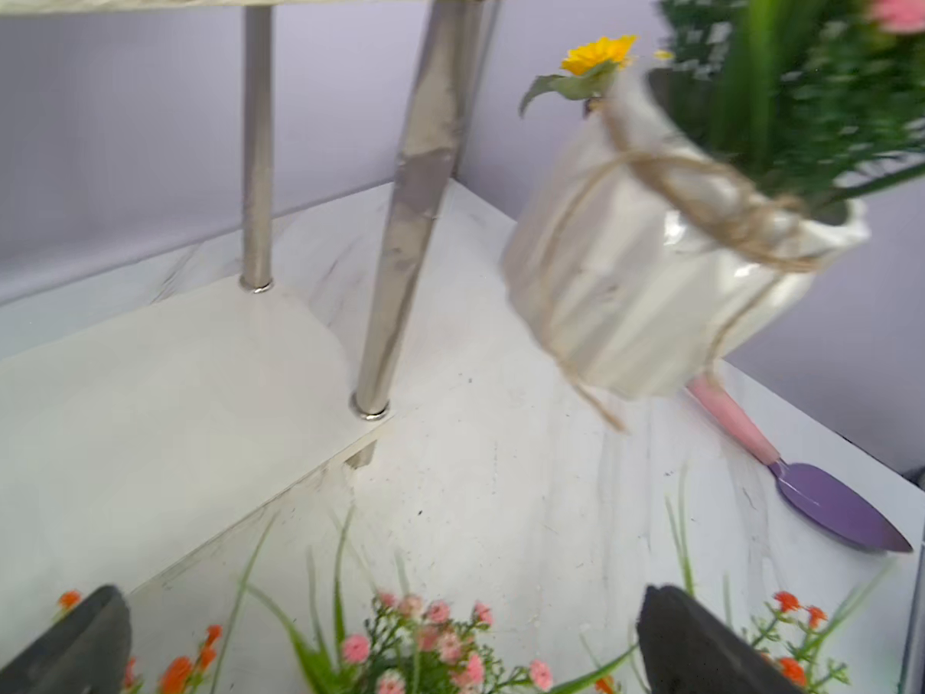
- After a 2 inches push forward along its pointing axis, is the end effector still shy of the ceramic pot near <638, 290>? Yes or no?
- Yes
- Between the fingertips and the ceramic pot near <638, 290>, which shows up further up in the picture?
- The ceramic pot near <638, 290>
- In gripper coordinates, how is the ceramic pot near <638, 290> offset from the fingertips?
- 7.7 centimeters right, 2.2 centimeters up, 9.0 centimeters forward
